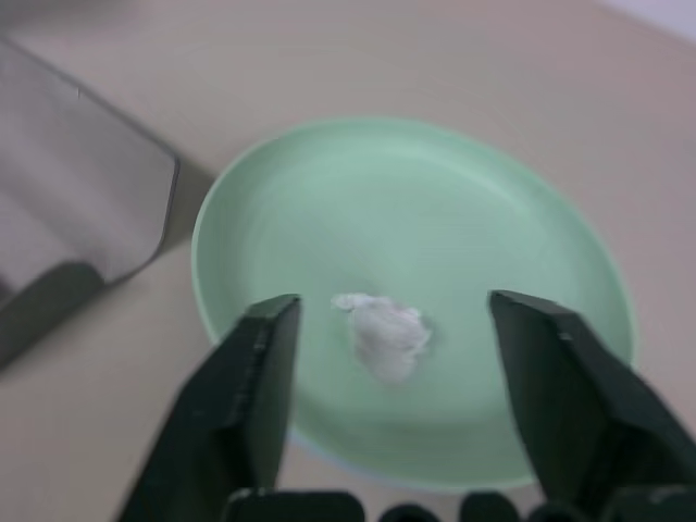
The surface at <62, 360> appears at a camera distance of 165 mm.
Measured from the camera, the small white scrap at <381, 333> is 188 mm away.
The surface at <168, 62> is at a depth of 278 mm.
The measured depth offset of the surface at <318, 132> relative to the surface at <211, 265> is 53 mm.
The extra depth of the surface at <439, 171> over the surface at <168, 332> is 73 mm.
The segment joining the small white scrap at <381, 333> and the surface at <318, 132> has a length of 110 mm.
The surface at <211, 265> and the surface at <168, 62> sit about 180 mm from each other.
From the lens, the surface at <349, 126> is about 234 mm away.
